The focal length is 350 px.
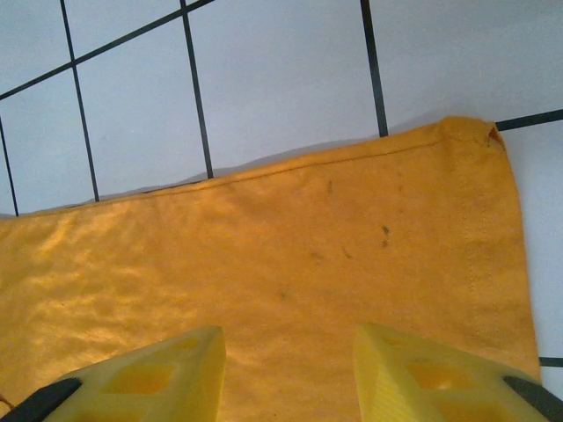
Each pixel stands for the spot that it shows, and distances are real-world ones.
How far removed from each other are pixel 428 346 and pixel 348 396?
125mm

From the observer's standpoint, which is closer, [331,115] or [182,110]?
[331,115]

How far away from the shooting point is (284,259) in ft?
0.61

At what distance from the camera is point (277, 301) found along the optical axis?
0.629 feet

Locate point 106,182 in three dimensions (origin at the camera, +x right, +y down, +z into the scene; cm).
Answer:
(-12.2, -2.2, 24.0)

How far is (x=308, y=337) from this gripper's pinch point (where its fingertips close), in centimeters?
10.0

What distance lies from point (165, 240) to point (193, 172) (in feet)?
0.16

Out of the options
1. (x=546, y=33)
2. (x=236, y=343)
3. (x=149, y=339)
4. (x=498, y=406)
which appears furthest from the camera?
(x=149, y=339)

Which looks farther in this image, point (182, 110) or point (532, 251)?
point (182, 110)

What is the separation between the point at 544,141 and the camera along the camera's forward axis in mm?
136

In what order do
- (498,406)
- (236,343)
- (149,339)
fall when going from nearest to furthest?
(498,406), (236,343), (149,339)

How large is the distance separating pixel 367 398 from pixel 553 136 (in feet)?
0.41

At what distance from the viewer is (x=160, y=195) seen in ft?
0.71

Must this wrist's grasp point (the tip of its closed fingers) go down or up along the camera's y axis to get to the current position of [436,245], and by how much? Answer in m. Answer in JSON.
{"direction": "up", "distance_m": 0.021}

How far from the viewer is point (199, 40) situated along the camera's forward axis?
0.647ft

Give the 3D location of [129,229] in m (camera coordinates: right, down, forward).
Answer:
(-0.101, 0.009, 0.231)

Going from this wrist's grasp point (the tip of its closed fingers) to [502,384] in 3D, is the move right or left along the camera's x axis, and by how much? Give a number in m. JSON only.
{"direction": "right", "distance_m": 0.036}

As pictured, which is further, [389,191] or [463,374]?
[389,191]

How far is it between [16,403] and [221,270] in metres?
0.26

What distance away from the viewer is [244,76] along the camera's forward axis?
0.19m

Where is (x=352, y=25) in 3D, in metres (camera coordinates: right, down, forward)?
(0.033, -0.089, 0.162)

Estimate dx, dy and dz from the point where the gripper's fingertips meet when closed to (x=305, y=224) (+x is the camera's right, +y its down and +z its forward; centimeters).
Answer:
(1.1, -2.9, 8.7)

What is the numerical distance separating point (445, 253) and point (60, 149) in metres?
0.27

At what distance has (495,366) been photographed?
6.6 cm

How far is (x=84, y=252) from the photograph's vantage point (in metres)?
0.25

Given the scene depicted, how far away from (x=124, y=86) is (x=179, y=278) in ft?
0.42

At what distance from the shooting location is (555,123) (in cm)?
13.5
